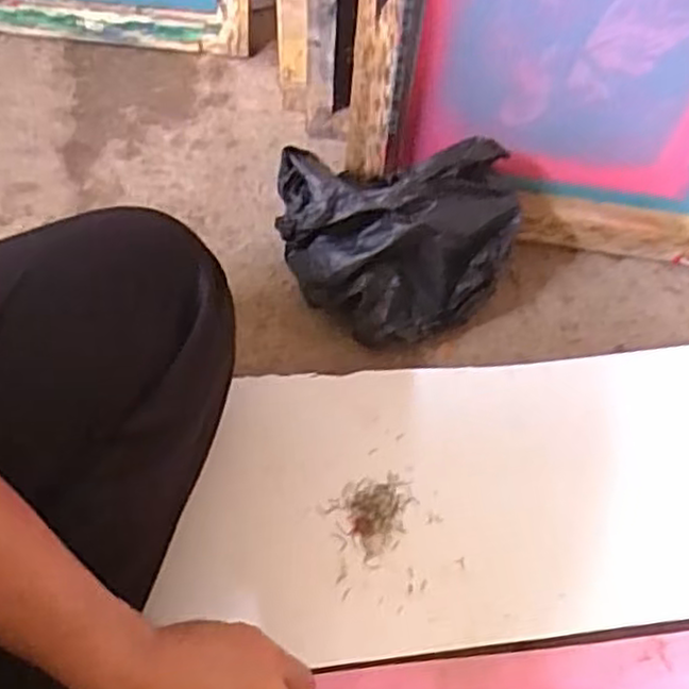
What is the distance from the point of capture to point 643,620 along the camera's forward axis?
22.30 inches

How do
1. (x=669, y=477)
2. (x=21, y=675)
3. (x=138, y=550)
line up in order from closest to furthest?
(x=138, y=550) < (x=21, y=675) < (x=669, y=477)

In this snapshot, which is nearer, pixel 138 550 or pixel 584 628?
pixel 138 550

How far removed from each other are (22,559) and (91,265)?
19.5cm

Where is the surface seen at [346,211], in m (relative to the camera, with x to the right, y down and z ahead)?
(0.001, -0.107, 0.619)

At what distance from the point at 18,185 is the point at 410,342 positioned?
0.409 metres

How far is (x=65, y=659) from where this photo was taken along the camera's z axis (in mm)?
396

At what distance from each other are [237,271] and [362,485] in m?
0.242

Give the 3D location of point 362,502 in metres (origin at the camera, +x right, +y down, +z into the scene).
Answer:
(0.014, 0.126, 0.600)

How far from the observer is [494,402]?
2.122 feet

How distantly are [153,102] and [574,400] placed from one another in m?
0.527

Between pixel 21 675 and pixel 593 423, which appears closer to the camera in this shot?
pixel 21 675

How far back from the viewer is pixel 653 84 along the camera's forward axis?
2.072ft

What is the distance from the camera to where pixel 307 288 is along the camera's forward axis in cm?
67.0

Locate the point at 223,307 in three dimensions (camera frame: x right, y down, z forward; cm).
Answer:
(-8.6, -2.6, 54.4)

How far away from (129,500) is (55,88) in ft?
1.682

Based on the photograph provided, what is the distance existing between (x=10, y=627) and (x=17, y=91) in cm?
60.5

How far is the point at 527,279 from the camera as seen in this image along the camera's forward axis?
717 mm

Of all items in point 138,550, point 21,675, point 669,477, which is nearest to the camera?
point 138,550

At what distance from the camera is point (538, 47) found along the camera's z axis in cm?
61.7

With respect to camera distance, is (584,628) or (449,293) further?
(449,293)

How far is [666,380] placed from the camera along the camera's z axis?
665 millimetres

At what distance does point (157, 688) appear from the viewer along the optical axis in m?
0.424
